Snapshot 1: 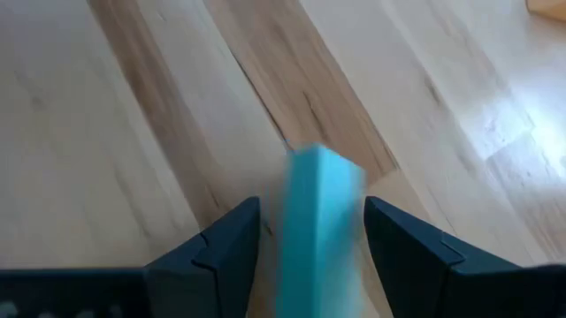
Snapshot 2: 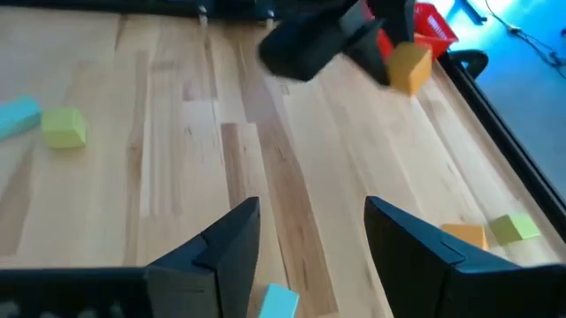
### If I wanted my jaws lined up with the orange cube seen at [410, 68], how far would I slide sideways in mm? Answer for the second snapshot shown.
right 82

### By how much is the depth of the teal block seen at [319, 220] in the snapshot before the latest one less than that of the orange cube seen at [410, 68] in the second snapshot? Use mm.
120

